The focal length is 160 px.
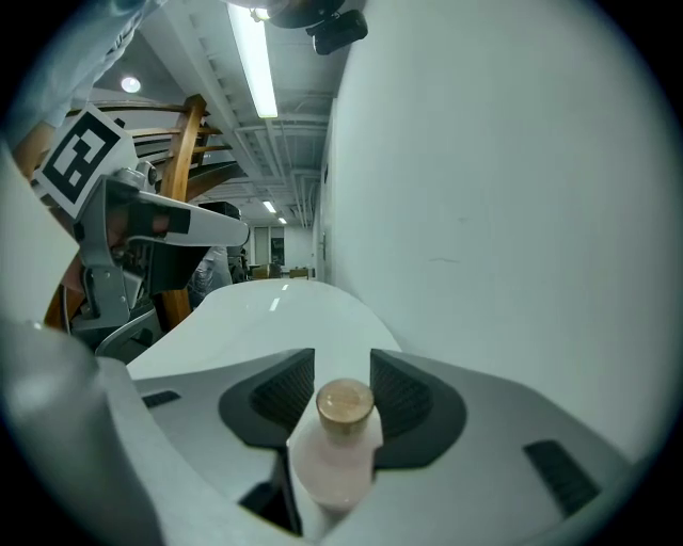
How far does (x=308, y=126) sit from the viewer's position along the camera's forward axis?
1.052m

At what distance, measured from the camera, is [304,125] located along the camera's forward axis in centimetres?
103.8

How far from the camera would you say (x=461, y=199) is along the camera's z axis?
0.151 m

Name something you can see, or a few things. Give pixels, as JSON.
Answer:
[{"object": "small bottle", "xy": [339, 448]}]
